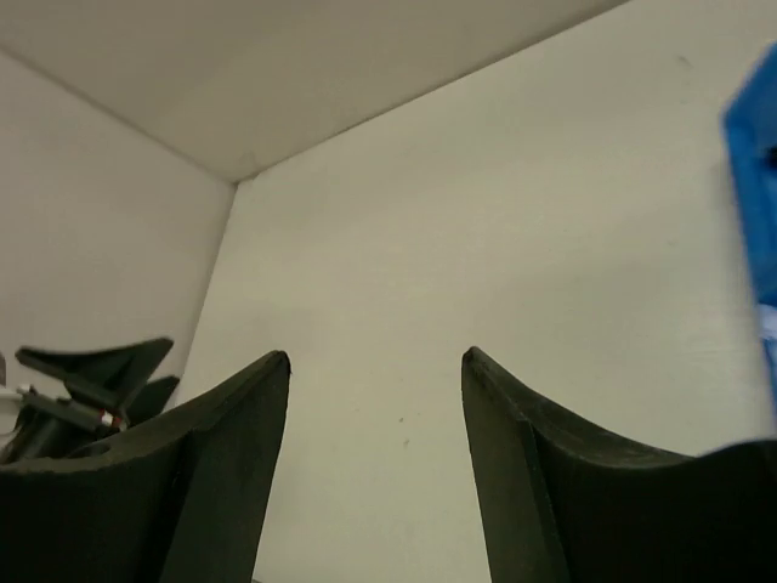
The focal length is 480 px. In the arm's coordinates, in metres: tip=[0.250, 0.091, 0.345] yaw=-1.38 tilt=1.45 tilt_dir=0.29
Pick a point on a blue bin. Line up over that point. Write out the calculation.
Blue bin: pixel (759, 158)
Where the gripper would land: (652, 485)
Error right in the picture ≈ 0.148 m
Error up in the picture ≈ 0.225 m
Picture right, in the arm's axes = (cos(yaw), sin(yaw)) = (cos(-1.38), sin(-1.38)) = (0.190, -0.982)
Picture up, in the arm's axes = (-sin(yaw), cos(yaw)) = (0.982, 0.190)
Move = error right × picture right + error up × picture up = 0.148 × (0.190, -0.982) + 0.225 × (0.982, 0.190) = (0.249, -0.103) m
New position = tip + move = (0.250, 0.091) + (0.249, -0.103) = (0.499, -0.012) m
Distance to move = √(0.249² + (-0.103)²) = 0.269 m
Lined up before moving (within 0.02 m)? 0.269 ≥ 0.02, so no
